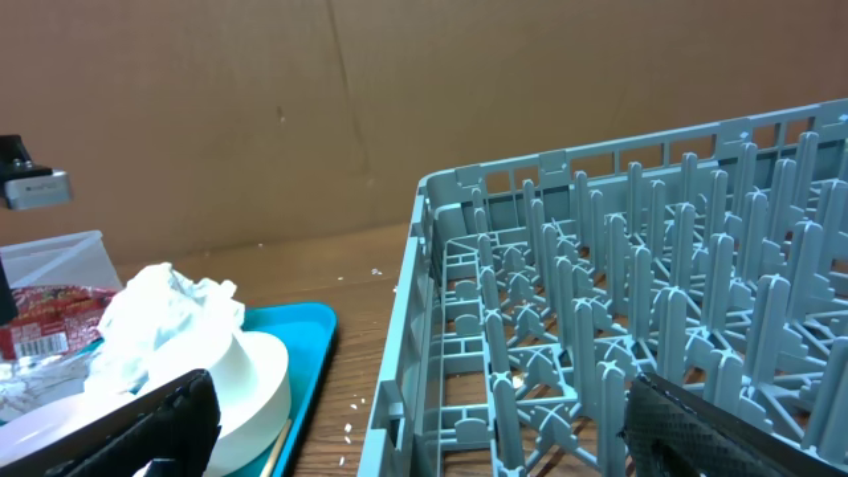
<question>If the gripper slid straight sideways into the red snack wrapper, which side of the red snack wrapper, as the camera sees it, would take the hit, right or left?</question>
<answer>Right</answer>
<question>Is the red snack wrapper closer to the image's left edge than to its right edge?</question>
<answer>Yes</answer>
